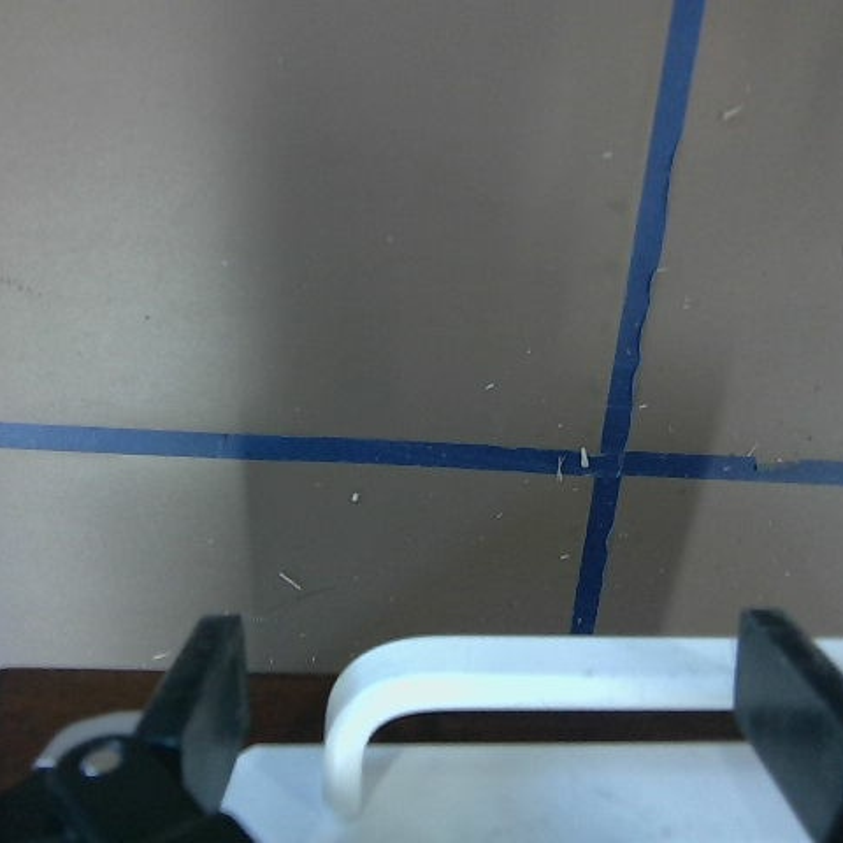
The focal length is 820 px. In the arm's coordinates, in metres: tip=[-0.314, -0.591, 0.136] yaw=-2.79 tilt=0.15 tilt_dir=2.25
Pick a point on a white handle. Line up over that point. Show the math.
White handle: at (415, 675)
Going straight down, the gripper lands at: (491, 618)
Offset right in the picture ≈ -0.015 m
Offset up in the picture ≈ -0.005 m
Picture right, in the arm's axes = (cos(yaw), sin(yaw)) = (cos(-2.79), sin(-2.79)) = (-0.939, -0.344)
Picture up, in the arm's axes = (-sin(yaw), cos(yaw)) = (0.344, -0.939)
Move = offset right × picture right + offset up × picture up = -0.015 × (-0.939, -0.344) + (-0.005) × (0.344, -0.939) = (0.012, 0.010) m
New position = tip + move = (-0.314, -0.591) + (0.012, 0.010) = (-0.302, -0.581) m
Length of the move = √(0.012² + 0.010²) = 0.016 m
Already lined up (within 0.02 m)? 0.016 < 0.02, so yes
